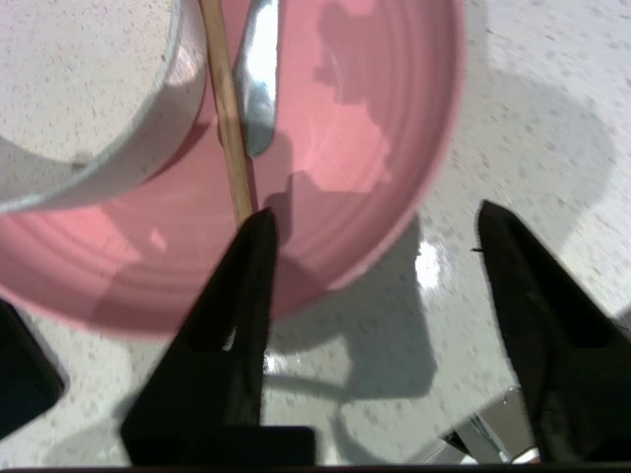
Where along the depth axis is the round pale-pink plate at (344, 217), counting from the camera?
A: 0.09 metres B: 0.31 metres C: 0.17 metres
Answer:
C
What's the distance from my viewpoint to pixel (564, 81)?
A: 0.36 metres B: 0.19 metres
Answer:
B
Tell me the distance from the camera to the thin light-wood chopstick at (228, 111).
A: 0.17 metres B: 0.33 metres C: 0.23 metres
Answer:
A
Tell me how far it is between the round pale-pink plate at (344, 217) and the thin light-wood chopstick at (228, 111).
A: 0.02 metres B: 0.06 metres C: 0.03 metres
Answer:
B
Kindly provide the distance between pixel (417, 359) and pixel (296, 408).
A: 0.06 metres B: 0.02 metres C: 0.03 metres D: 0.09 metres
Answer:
A
